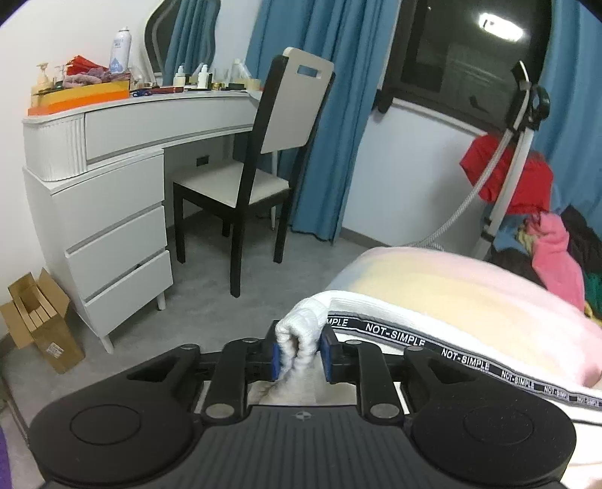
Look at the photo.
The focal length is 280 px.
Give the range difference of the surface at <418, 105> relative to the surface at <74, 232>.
The surface at <418, 105> is farther by 66.1 cm.

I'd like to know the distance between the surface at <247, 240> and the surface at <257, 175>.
Roughly 41.6 cm in a straight line.

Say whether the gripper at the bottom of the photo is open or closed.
Partly open, around fabric

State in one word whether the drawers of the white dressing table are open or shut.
Shut

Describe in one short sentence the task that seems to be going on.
The gripper seems to be handling a piece of white fabric with a black lettered band.

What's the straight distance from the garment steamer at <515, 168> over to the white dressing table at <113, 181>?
I get 123.1 cm.

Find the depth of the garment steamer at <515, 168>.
Somewhere near 71.5 cm.

